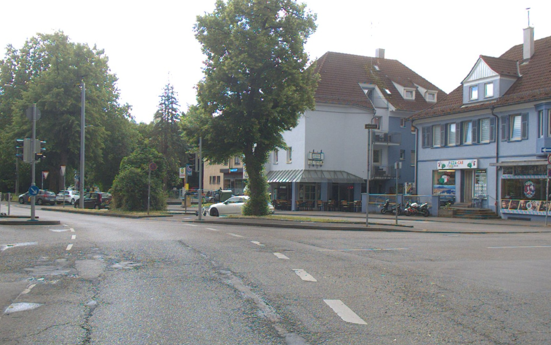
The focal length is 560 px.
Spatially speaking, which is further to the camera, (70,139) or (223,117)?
(70,139)

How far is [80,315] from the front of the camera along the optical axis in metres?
6.90

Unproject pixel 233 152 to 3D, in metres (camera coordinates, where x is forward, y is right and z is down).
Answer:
(29.26, -2.17, -1.00)

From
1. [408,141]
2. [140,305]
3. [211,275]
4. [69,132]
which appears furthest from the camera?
[69,132]

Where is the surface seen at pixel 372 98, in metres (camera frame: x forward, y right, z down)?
(54.17, 9.21, -6.70)

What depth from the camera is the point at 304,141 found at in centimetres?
4808

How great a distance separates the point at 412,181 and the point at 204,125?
28.5 meters

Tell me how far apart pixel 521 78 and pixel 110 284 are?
122 ft

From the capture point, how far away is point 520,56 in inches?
1672

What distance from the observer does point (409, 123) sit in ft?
174

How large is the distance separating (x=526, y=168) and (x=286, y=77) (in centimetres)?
1948

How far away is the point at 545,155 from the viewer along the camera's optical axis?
116 ft

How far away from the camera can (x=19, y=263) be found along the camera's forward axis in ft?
37.9

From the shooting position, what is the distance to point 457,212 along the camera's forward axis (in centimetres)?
3856

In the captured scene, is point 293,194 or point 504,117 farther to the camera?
point 293,194

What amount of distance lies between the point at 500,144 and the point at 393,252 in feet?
88.3

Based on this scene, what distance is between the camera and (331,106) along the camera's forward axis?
48765 millimetres

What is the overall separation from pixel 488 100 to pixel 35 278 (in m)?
36.5

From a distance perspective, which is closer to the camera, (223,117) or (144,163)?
(223,117)

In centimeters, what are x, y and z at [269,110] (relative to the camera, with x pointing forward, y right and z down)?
(2866, -28, -300)

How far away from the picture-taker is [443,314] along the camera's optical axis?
7.32 meters

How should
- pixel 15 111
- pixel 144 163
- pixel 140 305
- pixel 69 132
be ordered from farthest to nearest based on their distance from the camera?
1. pixel 15 111
2. pixel 69 132
3. pixel 144 163
4. pixel 140 305

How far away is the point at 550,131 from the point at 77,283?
136ft
